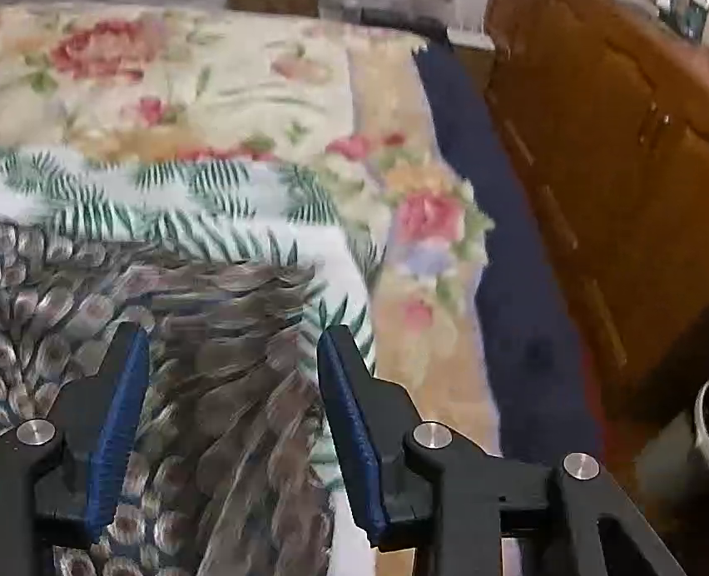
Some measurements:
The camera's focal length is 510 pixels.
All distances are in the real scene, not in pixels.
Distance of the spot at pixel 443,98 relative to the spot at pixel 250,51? about 43.9 cm
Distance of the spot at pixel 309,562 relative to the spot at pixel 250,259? about 16.8 cm
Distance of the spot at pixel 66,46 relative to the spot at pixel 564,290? about 148.6 cm
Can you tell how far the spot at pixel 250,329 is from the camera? about 25.4 cm
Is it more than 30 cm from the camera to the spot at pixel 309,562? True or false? false
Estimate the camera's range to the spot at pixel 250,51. about 103.5 cm
